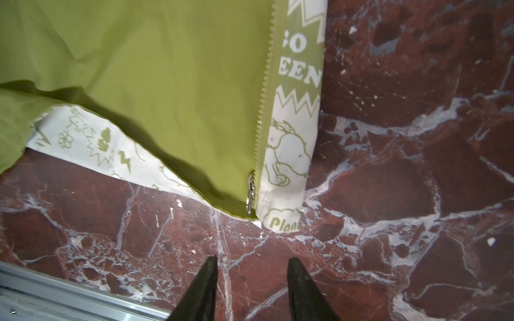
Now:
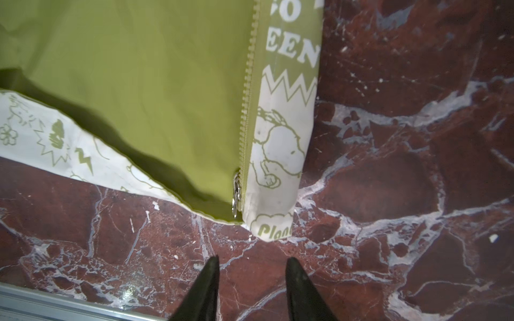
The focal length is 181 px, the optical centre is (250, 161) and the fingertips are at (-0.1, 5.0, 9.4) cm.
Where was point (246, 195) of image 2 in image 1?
[259, 193]
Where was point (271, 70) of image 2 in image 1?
[283, 89]
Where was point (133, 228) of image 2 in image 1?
[157, 223]
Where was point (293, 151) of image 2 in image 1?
[300, 155]
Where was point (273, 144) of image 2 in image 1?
[283, 148]
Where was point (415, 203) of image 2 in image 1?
[413, 205]
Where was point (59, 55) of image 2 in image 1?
[114, 77]
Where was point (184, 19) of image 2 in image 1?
[213, 50]
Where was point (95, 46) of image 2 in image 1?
[142, 70]
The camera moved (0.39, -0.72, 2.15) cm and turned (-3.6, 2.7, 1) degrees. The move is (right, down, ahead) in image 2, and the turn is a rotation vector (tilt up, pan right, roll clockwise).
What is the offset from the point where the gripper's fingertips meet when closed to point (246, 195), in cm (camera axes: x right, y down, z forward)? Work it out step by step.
Match in image 1: (259, 193)
Lens distortion: small
Corrected for the turn = (259, 193) rotated by (3.6, -2.7, -1) degrees = (251, 181)
Parallax in y = 181 - 195 = -14 px
Pixels from centre = 181 - 161 = 20 px
Depth = (focal length × move down - pixels from centre × move ahead) / parallax = (181 × (-0.72) - 20 × 2.15) / (-14) = (-130.32 - 43) / (-14) = -173.32 / (-14) = 12.4 cm
Right of the camera ≈ -0.3 cm
Down from the camera ≈ 2.1 cm
Offset = (right, down, depth) - fingertips = (-0.3, 2.1, 12.4) - (-0.1, 5.0, 9.4) = (-0.2, -2.9, 3.0) cm
Between the fingers? no
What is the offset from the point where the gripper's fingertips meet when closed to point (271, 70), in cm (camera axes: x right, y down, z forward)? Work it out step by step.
Match in image 1: (283, 89)
Lens distortion: small
Corrected for the turn = (283, 89) rotated by (3.6, -2.7, -1) degrees = (274, 76)
Parallax in y = 76 - 70 = 6 px, too small to triangulate
Depth by eye ≈ 9.4 cm
Right of the camera ≈ 1.1 cm
Down from the camera ≈ -4.5 cm
Offset = (right, down, depth) - fingertips = (1.1, -4.5, 9.4) - (-0.1, 5.0, 9.4) = (1.2, -9.5, 0.0) cm
Between the fingers? no
